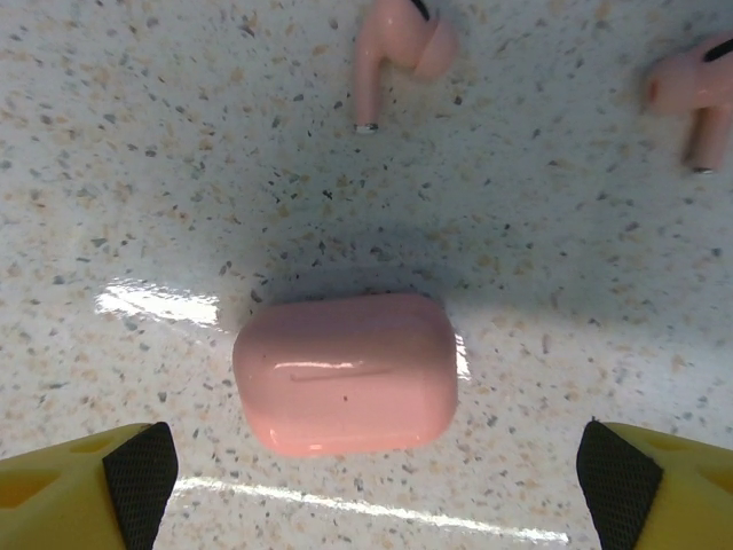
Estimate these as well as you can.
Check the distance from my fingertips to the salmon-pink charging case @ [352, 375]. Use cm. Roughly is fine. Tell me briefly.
The Euclidean distance from the gripper fingertips to the salmon-pink charging case @ [352, 375] is 3 centimetres.
